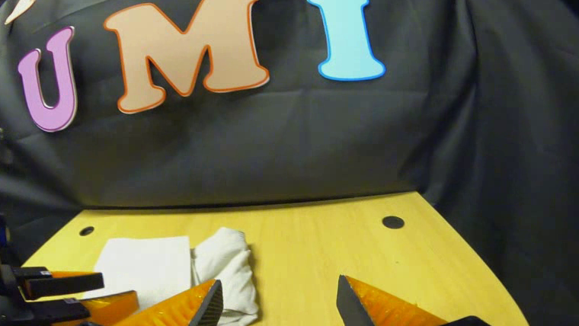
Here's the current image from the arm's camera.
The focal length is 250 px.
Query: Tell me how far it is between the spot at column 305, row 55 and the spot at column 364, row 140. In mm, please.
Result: 275 millimetres
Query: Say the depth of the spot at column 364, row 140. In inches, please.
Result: 23.2 inches
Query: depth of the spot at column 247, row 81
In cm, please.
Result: 53.1 centimetres
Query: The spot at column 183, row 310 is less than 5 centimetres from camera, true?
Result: No
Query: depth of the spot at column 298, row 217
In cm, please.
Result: 60.6 centimetres
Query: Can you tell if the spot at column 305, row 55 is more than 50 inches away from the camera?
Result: No
